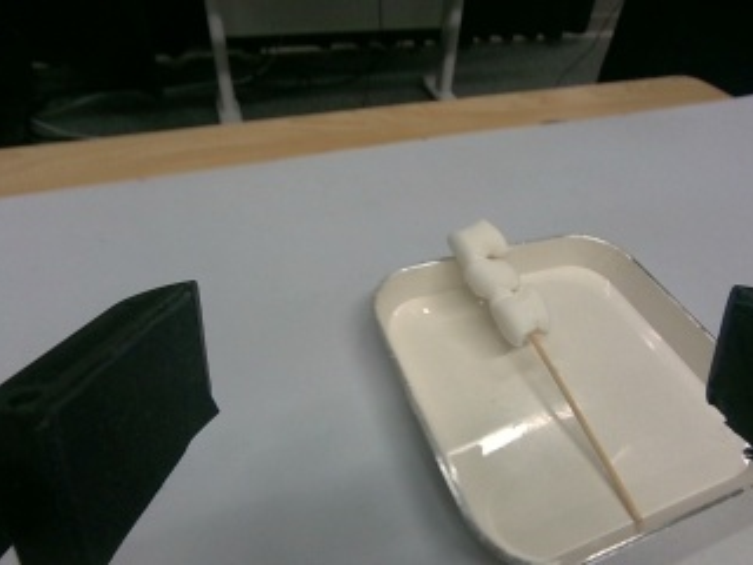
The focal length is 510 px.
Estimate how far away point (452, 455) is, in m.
0.20
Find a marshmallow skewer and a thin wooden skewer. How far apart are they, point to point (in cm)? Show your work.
Marshmallow skewer: pixel (481, 248), depth ≈ 25.3 cm
Thin wooden skewer: pixel (535, 335), depth ≈ 24.3 cm
Difference in the image plane ≈ 4.9 cm
Depth difference = 25.3 − 24.3 = 1.0 cm
Total distance = √(difference in the image plane² + depth difference²) = √(4.9² + 1.0²) = 5.0 cm
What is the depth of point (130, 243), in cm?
28.0
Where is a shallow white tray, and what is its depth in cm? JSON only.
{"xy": [629, 347], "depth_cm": 25.5}
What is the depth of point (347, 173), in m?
0.35
